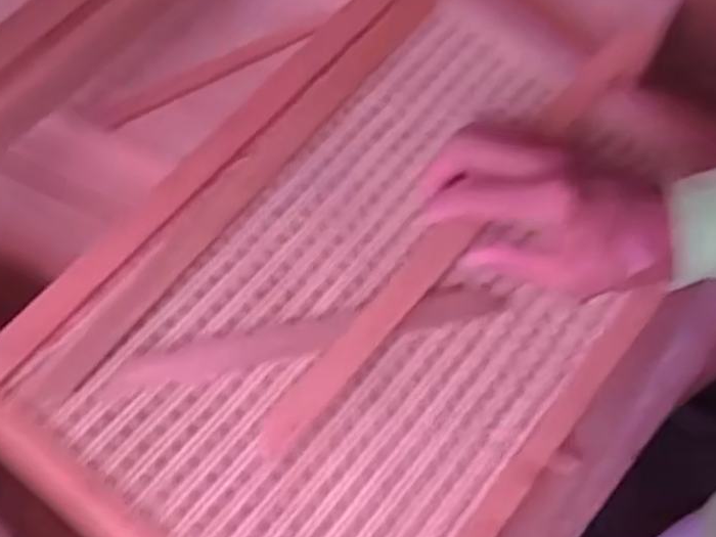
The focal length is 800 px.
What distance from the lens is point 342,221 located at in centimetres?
54.8

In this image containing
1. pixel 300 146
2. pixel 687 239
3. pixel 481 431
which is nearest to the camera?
pixel 687 239

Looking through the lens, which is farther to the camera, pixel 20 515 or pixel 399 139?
pixel 399 139

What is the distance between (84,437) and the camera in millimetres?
461

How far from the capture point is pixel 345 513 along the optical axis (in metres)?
0.477

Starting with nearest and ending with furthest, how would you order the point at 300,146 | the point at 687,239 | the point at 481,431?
the point at 687,239, the point at 481,431, the point at 300,146

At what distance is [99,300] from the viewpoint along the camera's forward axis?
0.488m

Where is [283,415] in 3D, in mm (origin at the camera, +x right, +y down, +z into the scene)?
(-46, 91, 488)

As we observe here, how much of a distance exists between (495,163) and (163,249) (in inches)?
8.37

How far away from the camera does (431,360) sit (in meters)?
0.521

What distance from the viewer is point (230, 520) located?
461mm

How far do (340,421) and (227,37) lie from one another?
409 mm

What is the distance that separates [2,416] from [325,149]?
0.904ft

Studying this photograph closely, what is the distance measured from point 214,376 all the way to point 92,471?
9.1cm

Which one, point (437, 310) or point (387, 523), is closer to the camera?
point (387, 523)

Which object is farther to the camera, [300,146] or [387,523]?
[300,146]

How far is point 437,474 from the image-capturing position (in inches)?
19.61

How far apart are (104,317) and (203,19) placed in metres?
0.346

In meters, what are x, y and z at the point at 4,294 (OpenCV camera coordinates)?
(-0.275, 0.020, 0.600)

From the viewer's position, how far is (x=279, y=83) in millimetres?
571

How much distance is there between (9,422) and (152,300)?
0.366 ft

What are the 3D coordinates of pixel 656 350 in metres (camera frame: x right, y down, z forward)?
(0.212, 0.059, 0.590)

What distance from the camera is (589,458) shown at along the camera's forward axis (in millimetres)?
551
